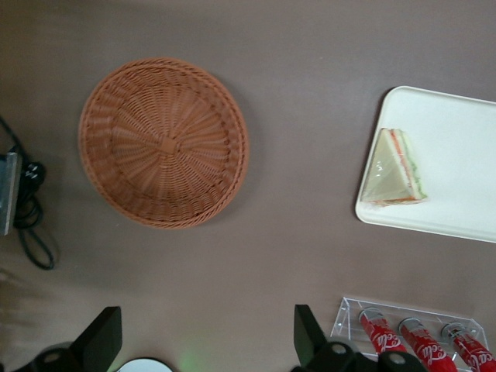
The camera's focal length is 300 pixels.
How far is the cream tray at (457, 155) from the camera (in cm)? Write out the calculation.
Real size ≈ 26.8 cm
Edges: (424, 232), (445, 94)
Size in the image = sqrt((445 - 424)^2 + (232 - 94)^2) = 140 px
Distance = focal length * real size / size in the image = 300 * 26.8 / 140 = 57.4 cm
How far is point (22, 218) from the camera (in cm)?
58.3
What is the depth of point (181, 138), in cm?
54.9
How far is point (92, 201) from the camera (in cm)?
59.2
